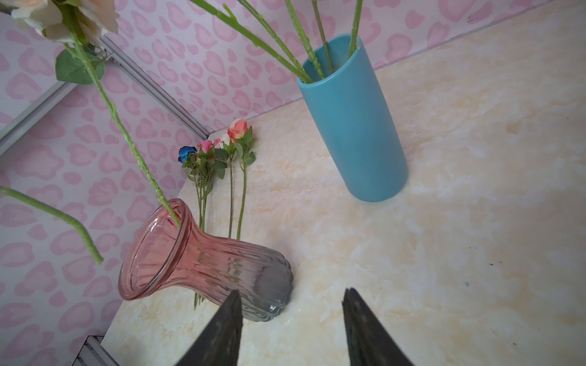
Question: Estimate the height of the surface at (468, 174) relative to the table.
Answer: 0.0 inches

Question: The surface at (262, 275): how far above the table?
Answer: 2.8 inches

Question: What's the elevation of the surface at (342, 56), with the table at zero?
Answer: 7.9 inches

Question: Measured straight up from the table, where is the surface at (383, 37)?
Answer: 1.7 inches

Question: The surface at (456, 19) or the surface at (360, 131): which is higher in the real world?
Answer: The surface at (360, 131)

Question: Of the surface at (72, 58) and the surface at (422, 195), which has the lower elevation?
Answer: The surface at (422, 195)

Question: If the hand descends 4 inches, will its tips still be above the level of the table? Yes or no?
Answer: Yes

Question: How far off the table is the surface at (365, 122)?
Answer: 6.0 inches

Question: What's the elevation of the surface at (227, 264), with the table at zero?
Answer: 5.1 inches

